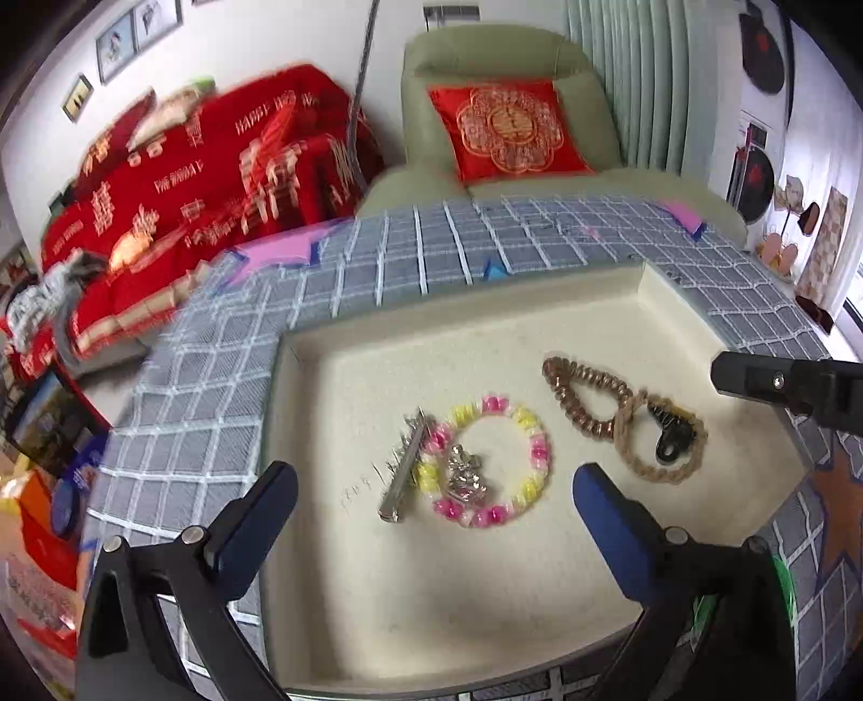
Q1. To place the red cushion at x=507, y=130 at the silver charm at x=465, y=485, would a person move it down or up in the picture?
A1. down

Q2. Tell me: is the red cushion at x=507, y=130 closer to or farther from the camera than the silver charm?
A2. farther

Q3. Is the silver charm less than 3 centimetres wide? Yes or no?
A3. yes

